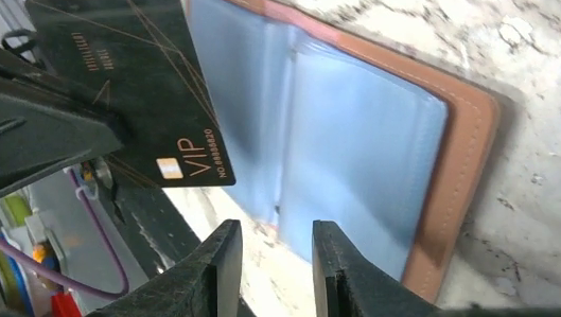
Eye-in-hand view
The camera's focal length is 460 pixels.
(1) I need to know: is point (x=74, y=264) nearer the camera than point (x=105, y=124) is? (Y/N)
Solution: N
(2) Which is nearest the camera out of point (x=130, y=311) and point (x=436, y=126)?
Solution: point (x=130, y=311)
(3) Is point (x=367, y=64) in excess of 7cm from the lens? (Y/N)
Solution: Y
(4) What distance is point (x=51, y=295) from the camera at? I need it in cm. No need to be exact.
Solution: 218
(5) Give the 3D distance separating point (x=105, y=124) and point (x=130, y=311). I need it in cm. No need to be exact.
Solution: 11
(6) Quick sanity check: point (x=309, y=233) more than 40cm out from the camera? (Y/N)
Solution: N
